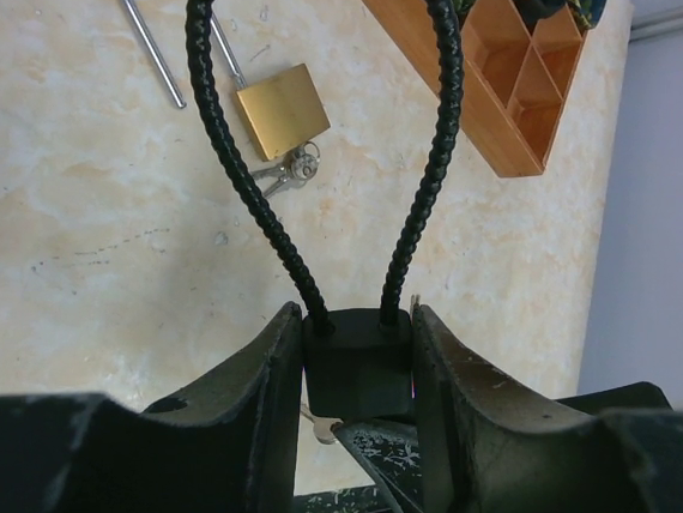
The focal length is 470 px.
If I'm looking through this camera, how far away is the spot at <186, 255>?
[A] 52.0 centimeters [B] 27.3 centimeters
B
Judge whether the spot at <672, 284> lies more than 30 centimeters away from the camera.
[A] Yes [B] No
A
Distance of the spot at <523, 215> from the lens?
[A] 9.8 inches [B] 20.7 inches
B
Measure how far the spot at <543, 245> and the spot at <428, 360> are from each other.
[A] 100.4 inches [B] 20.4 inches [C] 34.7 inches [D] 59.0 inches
B
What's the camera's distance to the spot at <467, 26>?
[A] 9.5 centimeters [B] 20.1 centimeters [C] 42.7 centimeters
C
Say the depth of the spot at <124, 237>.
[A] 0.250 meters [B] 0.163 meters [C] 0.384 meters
A
